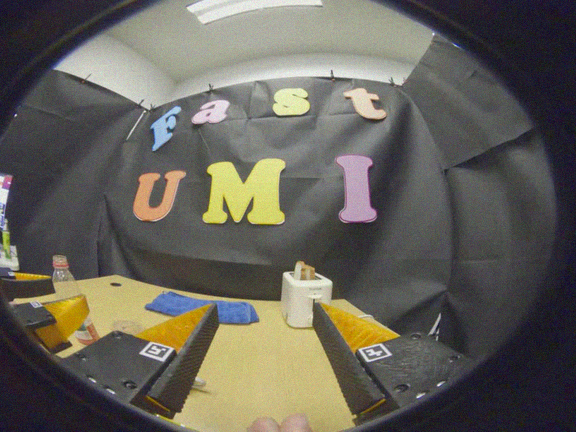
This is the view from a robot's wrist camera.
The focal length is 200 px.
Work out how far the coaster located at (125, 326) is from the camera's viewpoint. Roughly 27.9 cm from the viewpoint.
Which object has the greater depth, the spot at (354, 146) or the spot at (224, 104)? I think the spot at (224, 104).
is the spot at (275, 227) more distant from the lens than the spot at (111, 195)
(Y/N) N.
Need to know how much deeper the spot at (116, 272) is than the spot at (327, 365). My estimate is 56.1 cm.
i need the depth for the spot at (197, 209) 84.7 cm from the camera.
